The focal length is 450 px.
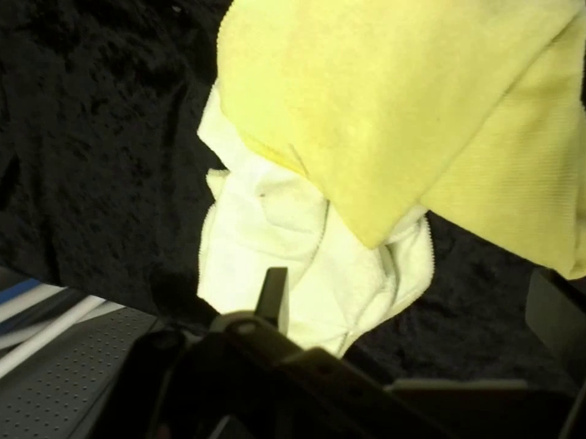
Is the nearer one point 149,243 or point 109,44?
point 109,44

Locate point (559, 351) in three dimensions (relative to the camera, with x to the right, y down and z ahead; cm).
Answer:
(8.3, 4.1, 13.5)

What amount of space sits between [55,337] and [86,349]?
0.283 feet

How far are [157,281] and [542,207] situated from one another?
33.2 cm

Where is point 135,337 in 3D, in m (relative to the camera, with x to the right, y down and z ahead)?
(-0.385, 0.290, 1.129)

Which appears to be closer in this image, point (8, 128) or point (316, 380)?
point (316, 380)

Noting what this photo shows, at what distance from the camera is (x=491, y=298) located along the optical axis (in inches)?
12.01

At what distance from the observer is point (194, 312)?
40.0cm

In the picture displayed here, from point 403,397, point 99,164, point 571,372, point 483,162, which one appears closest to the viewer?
point 403,397

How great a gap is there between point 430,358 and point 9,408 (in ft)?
3.225

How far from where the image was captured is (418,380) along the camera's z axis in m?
0.361

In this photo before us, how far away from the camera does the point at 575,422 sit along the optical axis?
0.235ft

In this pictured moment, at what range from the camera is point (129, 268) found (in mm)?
442

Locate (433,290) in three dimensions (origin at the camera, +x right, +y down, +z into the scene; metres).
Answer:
(0.103, 0.052, 0.322)

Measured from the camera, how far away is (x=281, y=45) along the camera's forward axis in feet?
0.694

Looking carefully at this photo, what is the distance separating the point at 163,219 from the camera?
0.393 meters

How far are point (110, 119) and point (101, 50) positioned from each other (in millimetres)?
52

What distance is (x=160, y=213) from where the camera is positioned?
391 millimetres

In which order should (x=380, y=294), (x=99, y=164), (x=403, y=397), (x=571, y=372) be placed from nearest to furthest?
(x=403, y=397), (x=571, y=372), (x=380, y=294), (x=99, y=164)

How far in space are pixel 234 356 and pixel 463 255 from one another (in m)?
0.232

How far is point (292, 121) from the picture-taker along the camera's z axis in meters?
0.226

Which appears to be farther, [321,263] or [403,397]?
[321,263]

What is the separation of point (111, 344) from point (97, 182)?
0.822 metres
